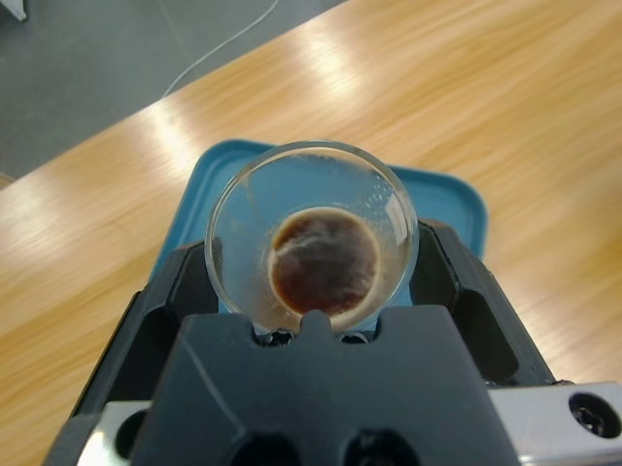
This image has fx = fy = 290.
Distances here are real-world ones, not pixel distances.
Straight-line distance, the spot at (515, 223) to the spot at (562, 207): 3.7 centimetres.
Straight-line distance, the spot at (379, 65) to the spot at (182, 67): 146.7 centimetres.
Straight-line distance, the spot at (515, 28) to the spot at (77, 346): 47.6 centimetres.
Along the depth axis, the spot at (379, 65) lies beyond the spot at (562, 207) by 5.5 centimetres.
